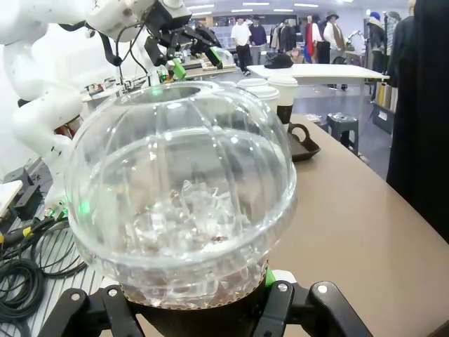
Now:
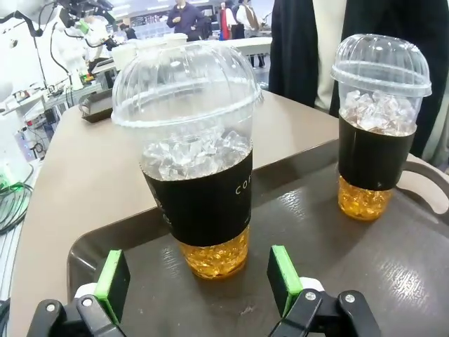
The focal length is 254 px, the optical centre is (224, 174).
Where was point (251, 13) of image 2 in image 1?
[338, 32]
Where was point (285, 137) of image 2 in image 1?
[408, 286]
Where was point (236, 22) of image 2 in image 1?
[322, 39]
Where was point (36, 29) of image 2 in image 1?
[113, 52]
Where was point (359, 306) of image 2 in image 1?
on the gripper
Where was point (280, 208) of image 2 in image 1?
out of view
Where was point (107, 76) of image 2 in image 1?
hidden
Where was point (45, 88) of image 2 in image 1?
[121, 83]
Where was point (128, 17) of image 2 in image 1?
[211, 16]
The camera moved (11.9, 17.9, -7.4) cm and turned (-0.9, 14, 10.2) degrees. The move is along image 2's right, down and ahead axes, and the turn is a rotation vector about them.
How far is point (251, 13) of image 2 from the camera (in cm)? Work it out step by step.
Same point in image 1: (338, 32)
Lens distortion: too large to triangulate
Depth by eye ≈ 449.8 cm
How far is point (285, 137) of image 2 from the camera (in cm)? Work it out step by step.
Same point in image 1: (408, 286)
Lens distortion: too large to triangulate
Depth by eye ≈ 41.6 cm
